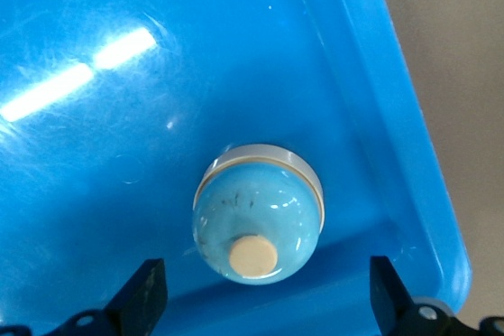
(1) For a straight-on approach to the bright-blue tray at (135,144), what lateral and vertical repositioning does the gripper need first?
Solution: 6.3 centimeters left, then 5.5 centimeters up
(2) How far must the fingertips go to be at the blue bell at (257,226)?
Solution: 3.5 centimeters
(3) please estimate depth for the bright-blue tray at (135,144)
Solution: 16.7 centimeters
